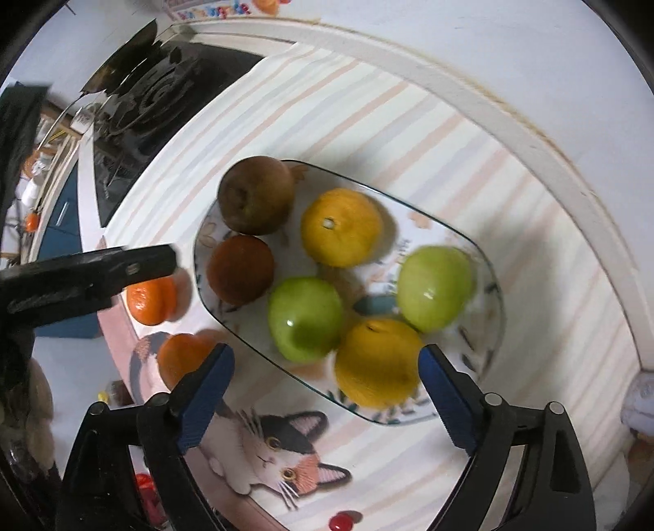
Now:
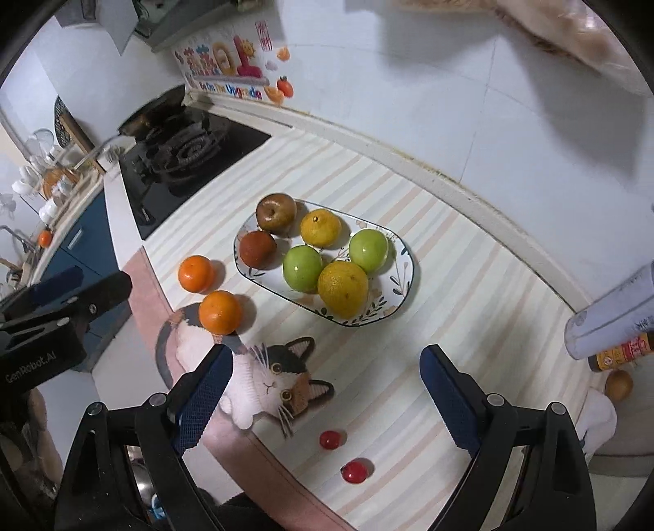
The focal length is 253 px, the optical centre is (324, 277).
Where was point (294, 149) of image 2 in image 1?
[297, 72]
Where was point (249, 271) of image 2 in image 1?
[219, 303]
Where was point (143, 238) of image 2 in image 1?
[103, 225]
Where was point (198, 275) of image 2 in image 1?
[149, 303]
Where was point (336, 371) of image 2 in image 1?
[354, 457]
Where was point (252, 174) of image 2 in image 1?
[232, 115]
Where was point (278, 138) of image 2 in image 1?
[273, 58]
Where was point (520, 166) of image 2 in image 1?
out of view
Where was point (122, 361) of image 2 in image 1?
hidden
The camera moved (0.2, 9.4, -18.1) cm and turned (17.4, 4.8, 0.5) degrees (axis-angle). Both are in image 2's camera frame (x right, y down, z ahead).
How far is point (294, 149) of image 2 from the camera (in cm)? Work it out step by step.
Same point in image 1: (297, 72)
Lens distortion: too large to triangulate
Estimated depth ≈ 52.0 cm
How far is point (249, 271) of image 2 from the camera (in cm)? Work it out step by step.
Same point in image 1: (219, 303)
Lens distortion: too large to triangulate
Estimated depth ≈ 37.2 cm
